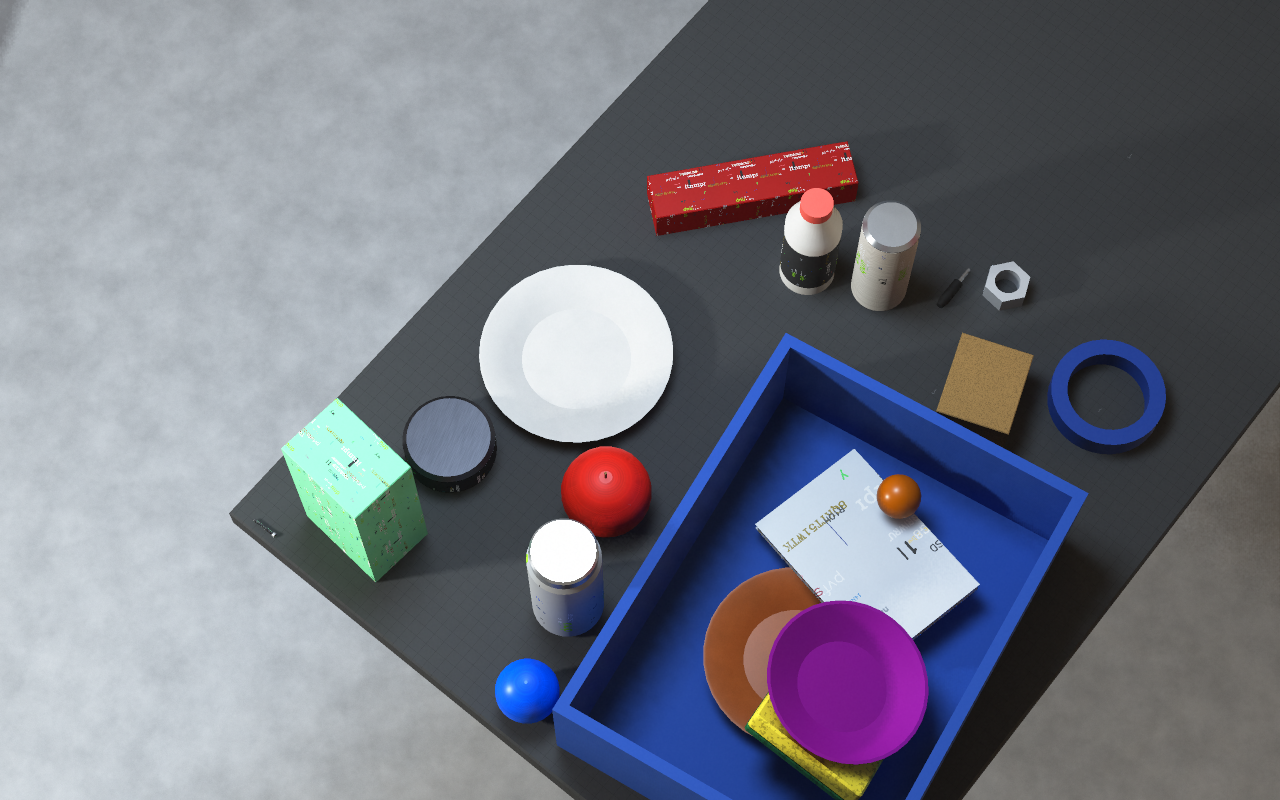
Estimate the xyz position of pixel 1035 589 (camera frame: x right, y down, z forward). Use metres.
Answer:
(0.337, 0.161, 2.001)

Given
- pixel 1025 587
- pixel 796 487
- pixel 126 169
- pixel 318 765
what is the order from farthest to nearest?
1. pixel 126 169
2. pixel 318 765
3. pixel 796 487
4. pixel 1025 587

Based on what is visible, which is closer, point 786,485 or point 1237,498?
point 786,485

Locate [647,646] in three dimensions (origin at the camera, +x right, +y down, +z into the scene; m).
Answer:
(0.007, 0.221, 2.104)

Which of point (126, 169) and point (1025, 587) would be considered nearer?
point (1025, 587)

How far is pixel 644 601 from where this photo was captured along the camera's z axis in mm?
2050

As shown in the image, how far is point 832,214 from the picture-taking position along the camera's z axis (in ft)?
7.018

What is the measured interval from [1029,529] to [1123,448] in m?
0.119

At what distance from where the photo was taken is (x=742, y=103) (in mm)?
2320

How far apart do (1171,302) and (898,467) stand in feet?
1.037

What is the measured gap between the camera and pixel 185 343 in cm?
315.9

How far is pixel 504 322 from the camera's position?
2214 mm

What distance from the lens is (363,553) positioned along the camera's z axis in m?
2.065

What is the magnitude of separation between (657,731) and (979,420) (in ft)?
1.337

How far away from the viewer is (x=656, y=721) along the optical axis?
207.7cm

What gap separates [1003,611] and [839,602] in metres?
0.175

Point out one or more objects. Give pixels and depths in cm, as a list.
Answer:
- ball [898, 496]: 208.7 cm
- nut [1011, 275]: 223.6 cm

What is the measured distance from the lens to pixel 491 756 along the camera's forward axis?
2942 millimetres
